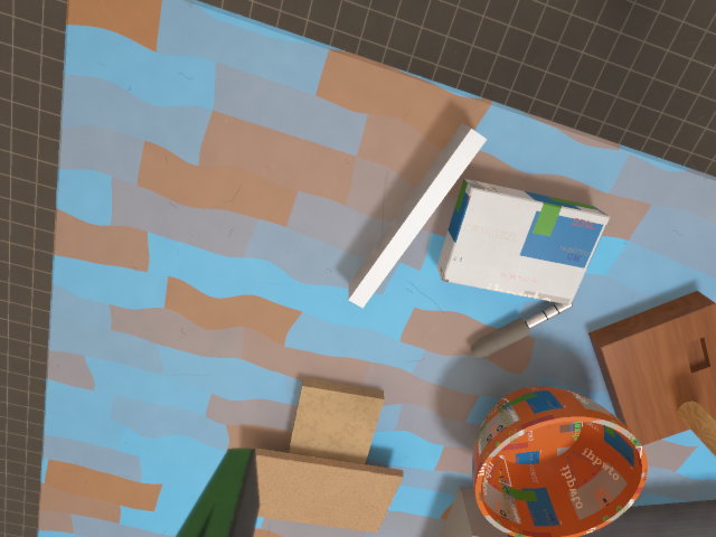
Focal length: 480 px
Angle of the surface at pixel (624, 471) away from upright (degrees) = 9 deg
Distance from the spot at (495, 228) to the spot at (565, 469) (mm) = 195 mm
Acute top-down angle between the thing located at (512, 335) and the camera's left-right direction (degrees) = 33 deg
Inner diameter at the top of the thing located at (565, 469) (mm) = 97 mm
